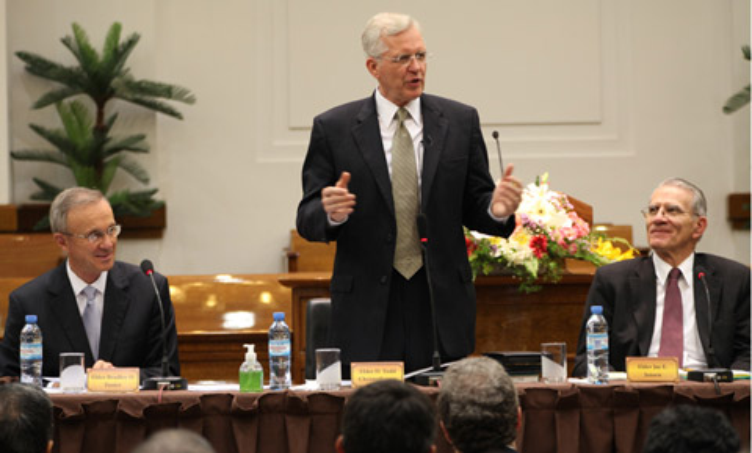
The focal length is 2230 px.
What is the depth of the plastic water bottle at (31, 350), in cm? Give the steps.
Endpoints: (31, 314), (30, 384)
True size ≈ 21.2 cm
Size in the image = √((31 − 30)² + (384 − 314)²) = 70 px
Distance = focal length × true size / size in the image = 2230 × 21.2 / 70 = 675.4 cm
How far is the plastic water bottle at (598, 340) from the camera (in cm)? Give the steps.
Endpoints: (597, 305), (597, 384)
True size ≈ 23.8 cm
Size in the image = 384 − 305 = 79 px
Distance = focal length × true size / size in the image = 2230 × 23.8 / 79 = 671.8 cm
